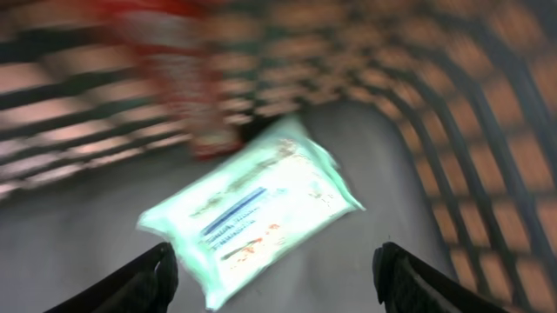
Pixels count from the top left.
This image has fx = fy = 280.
[INFO] required lateral move for the teal packet seen at <244, 214>: Left
[INFO] the red packet seen at <155, 25> separation from fingertips: 3.3 inches
[INFO] remaining gripper advance to the teal packet seen at <244, 214>: 3.0 inches
